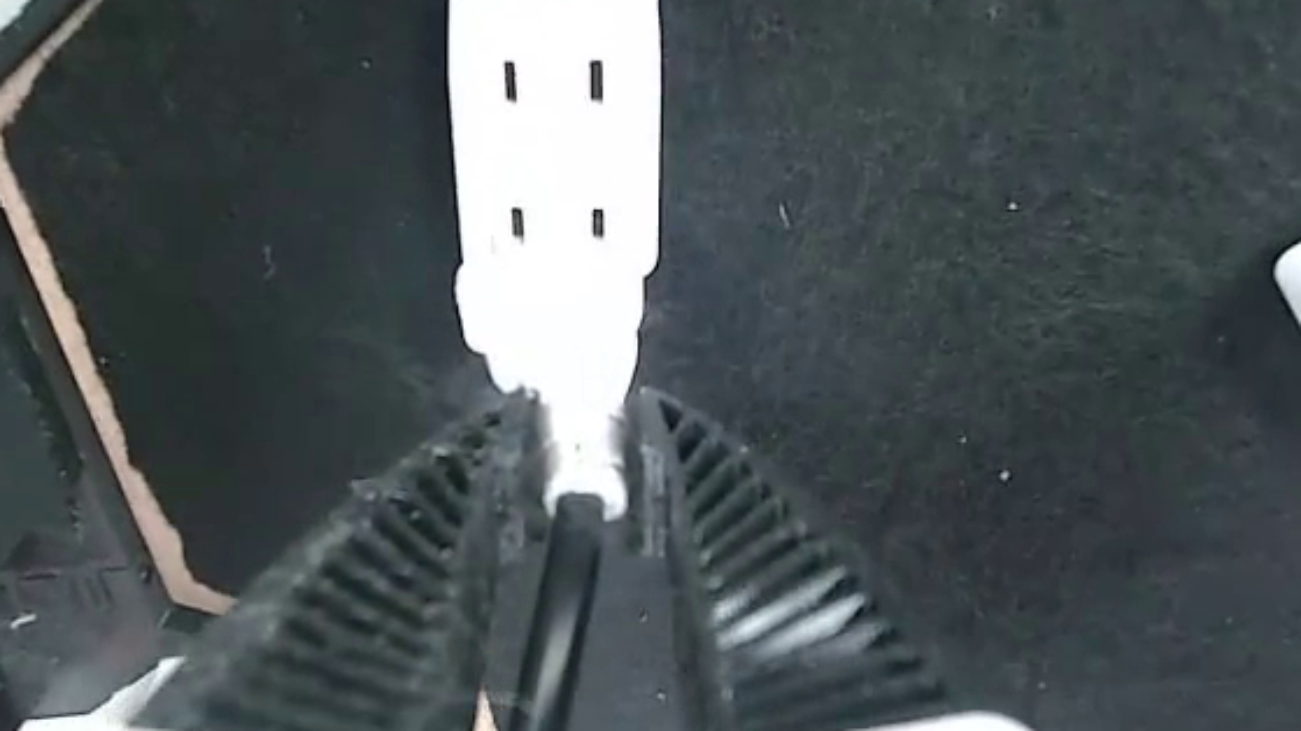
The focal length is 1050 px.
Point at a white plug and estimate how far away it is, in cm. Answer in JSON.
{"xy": [552, 10], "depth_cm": 13.5}
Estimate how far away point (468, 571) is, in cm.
10.1
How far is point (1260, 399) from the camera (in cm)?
18.1
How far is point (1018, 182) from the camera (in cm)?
16.6
